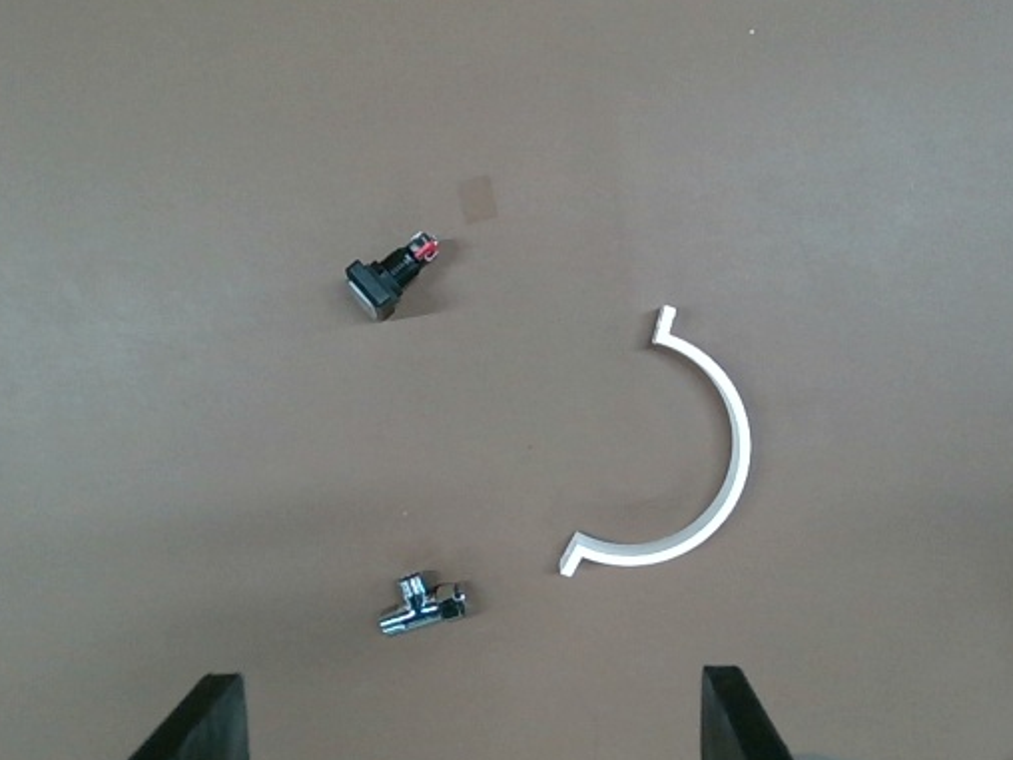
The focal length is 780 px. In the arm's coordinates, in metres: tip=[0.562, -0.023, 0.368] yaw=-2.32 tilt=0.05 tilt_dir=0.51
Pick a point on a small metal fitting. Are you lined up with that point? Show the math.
Small metal fitting: pixel (425, 605)
Going straight down, the gripper lands at: (539, 446)
Error right in the picture ≈ -0.081 m
Error up in the picture ≈ -0.108 m
Picture right, in the arm's axes = (cos(yaw), sin(yaw)) = (cos(-2.32), sin(-2.32)) = (-0.681, -0.732)
Picture up, in the arm's axes = (-sin(yaw), cos(yaw)) = (0.732, -0.681)
Move = error right × picture right + error up × picture up = -0.081 × (-0.681, -0.732) + (-0.108) × (0.732, -0.681) = (-0.024, 0.133) m
Target = tip + move = (0.562, -0.023) + (-0.024, 0.133) = (0.538, 0.110) m
Length of the move = √((-0.024)² + 0.133²) = 0.135 m
Lined up (within 0.02 m)? 0.135 ≥ 0.02, so no
